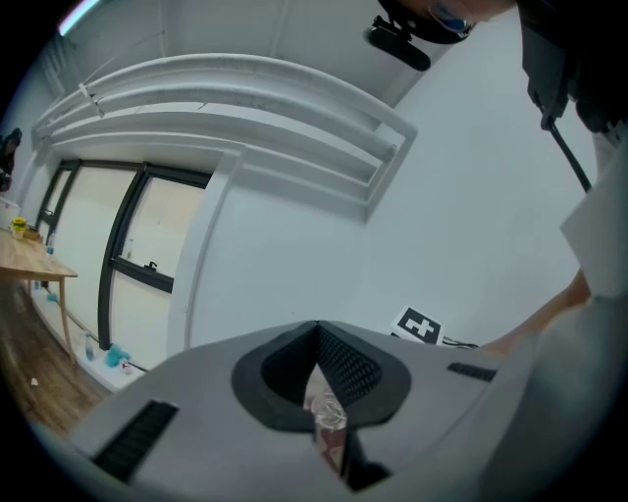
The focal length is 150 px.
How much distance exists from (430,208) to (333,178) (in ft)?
2.261

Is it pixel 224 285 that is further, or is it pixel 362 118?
pixel 362 118

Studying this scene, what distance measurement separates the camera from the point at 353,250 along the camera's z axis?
949mm

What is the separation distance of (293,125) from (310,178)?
1.357 feet

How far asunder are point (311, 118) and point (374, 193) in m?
0.647

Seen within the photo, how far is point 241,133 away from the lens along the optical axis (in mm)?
831

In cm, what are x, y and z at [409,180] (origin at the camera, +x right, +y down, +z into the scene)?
(51.2, -37.1, 66.8)

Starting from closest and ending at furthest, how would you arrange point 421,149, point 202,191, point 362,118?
point 421,149 < point 202,191 < point 362,118

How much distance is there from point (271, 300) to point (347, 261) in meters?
0.512

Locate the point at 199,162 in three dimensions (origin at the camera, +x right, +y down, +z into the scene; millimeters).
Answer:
(-814, -628, 806)

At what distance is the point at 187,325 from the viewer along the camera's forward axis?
1.822 feet

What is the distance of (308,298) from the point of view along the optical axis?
2.616ft

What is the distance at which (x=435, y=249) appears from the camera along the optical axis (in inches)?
19.02

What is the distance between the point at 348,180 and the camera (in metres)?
1.056

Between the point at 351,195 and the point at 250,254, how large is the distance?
31.53 inches

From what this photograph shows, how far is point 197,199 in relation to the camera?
2.942 ft

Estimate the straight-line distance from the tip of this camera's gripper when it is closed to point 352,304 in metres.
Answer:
0.849

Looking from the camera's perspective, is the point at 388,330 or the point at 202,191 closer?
the point at 388,330

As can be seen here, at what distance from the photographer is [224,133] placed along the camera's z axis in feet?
2.643

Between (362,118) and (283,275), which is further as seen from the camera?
(362,118)

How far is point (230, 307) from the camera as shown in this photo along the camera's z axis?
2.168 ft

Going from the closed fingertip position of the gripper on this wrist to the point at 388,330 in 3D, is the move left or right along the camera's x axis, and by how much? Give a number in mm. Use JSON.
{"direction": "right", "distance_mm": 338}

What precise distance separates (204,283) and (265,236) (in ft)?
1.329

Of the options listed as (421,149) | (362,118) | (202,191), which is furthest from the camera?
(362,118)

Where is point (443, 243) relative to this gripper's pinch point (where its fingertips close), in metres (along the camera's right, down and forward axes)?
(0.479, -0.078, 0.344)

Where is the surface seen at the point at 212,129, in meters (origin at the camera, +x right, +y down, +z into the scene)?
(-0.741, -0.881, 0.771)

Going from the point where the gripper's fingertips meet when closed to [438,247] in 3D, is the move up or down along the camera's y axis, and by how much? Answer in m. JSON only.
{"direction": "up", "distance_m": 0.063}
